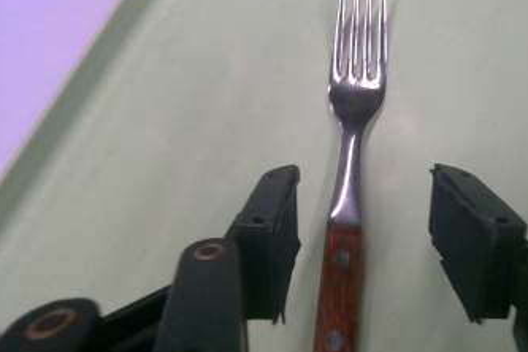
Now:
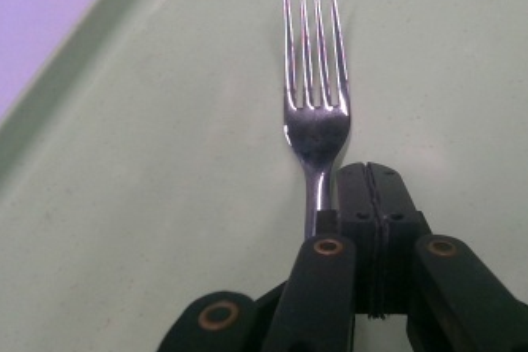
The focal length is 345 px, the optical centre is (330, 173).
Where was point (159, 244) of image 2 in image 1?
[183, 193]
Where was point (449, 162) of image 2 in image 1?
[421, 125]
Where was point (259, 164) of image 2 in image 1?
[262, 128]
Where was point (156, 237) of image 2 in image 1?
[180, 187]
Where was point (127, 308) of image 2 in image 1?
[159, 242]
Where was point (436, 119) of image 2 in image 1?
[412, 89]
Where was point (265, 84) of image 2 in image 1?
[268, 62]
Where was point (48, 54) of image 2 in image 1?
[86, 40]
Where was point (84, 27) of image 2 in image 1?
[117, 16]
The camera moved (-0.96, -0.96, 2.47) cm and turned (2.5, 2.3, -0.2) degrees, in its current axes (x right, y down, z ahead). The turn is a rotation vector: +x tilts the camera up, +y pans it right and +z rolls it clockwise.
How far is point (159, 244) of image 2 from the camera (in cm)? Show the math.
Same point in image 1: (183, 193)
Lens distortion: small
Corrected for the turn = (183, 193) rotated by (-2.5, -2.3, 0.2) degrees = (166, 208)
Shift in y = 208 − 244 = -36 px
Pixels from centre = 208 − 173 = 35 px
Depth = (focal length × move down − pixels from centre × move ahead) ÷ shift = (345 × (-0.96) − 35 × 2.47) ÷ (-36) = (-331.2 − 86.45) ÷ (-36) = -417.65 ÷ (-36) = 11.6 cm
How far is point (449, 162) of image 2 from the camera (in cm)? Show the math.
Same point in image 1: (421, 125)
Lens distortion: small
Corrected for the turn = (421, 125) rotated by (-2.5, -2.3, 0.2) degrees = (406, 141)
Shift in x = 406 − 449 = -43 px
Pixels from centre = 406 − 330 = 76 px
Depth = (focal length × move right − pixels from centre × move ahead) ÷ shift = (345 × (-0.96) − 76 × 2.47) ÷ (-43) = (-331.2 − 187.72) ÷ (-43) = -518.92 ÷ (-43) = 12.1 cm
